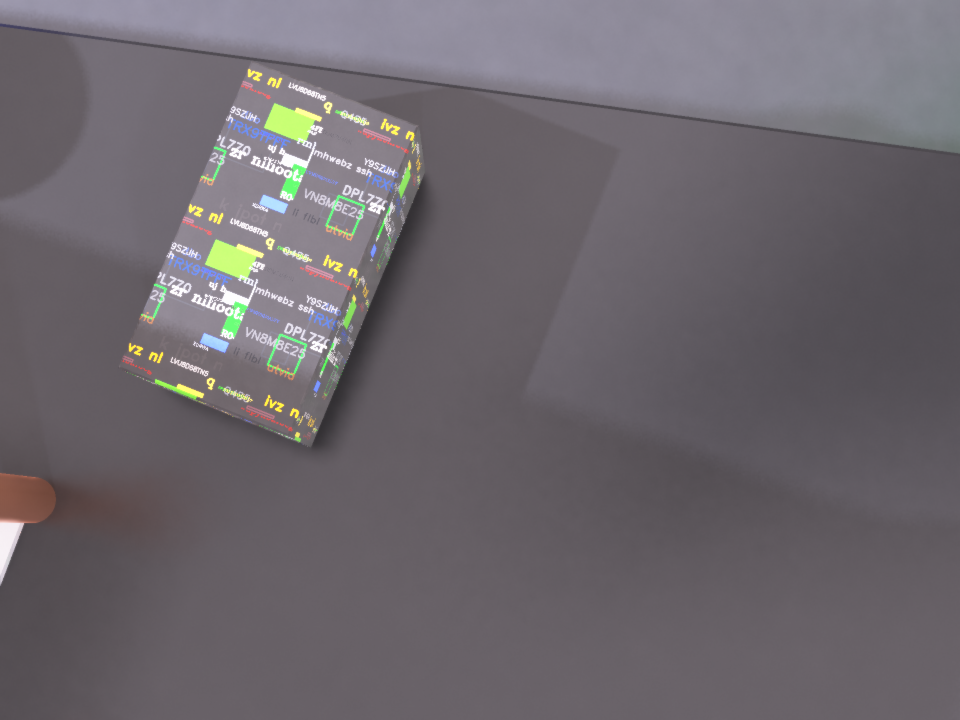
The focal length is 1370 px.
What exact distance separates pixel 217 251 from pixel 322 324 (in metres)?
0.049

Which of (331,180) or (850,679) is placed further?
(850,679)

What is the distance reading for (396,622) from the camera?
570mm

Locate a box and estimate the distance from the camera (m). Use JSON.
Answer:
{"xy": [279, 254], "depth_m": 0.519}

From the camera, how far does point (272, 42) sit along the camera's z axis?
4.079 ft

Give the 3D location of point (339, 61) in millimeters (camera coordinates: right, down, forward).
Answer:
(-127, -270, 1241)

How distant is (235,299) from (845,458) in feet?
0.861

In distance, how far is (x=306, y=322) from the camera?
0.516 meters

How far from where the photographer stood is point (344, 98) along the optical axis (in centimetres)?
52.6

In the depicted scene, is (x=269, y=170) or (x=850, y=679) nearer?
(x=269, y=170)

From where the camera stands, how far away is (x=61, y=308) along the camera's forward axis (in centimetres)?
58.5

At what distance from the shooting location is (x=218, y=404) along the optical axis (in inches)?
20.15

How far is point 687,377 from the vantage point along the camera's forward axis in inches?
22.95

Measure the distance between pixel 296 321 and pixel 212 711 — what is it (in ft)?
0.564

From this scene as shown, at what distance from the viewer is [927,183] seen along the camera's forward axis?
59.4cm

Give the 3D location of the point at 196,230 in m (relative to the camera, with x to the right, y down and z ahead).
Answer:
(-0.108, -0.049, 0.520)

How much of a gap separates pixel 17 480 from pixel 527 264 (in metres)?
0.226
